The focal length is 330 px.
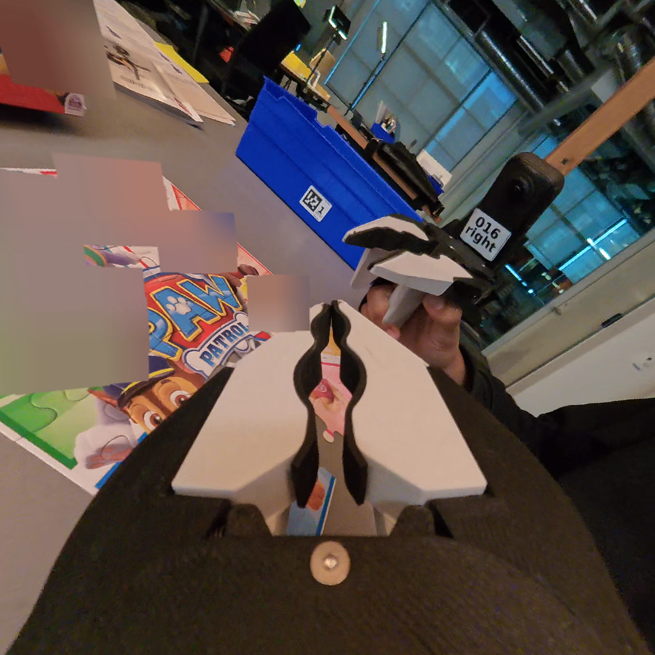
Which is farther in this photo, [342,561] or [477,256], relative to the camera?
[477,256]

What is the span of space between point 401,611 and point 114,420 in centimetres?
14.4

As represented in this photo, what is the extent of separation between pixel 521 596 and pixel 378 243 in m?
0.197

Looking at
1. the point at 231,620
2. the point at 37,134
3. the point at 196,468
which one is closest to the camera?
the point at 231,620

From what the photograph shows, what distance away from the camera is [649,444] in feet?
0.944

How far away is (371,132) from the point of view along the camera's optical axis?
2.066 meters

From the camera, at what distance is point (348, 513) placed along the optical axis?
0.632 feet

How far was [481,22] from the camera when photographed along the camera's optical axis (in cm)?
479.3

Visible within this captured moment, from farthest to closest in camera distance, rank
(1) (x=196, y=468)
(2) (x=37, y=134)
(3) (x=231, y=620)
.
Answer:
(2) (x=37, y=134) → (1) (x=196, y=468) → (3) (x=231, y=620)

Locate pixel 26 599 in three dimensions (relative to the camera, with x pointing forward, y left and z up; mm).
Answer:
(97, 88, -80)

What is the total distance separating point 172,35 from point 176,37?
0.030 meters

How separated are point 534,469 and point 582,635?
1.14 inches

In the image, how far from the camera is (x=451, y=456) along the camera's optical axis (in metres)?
0.069

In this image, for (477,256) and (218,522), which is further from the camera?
(477,256)

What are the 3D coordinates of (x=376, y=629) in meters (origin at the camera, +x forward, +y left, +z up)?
(0.042, -0.006, -0.040)

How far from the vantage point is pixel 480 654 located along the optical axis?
0.131ft

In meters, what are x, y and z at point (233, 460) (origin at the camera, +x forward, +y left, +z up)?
(0.069, 0.020, -0.028)

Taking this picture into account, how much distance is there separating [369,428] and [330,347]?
0.751ft

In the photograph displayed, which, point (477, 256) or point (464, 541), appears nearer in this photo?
point (464, 541)

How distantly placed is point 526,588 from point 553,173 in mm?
283

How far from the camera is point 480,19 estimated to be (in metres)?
4.775

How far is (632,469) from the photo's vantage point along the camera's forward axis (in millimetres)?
274

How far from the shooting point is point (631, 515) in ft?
0.801
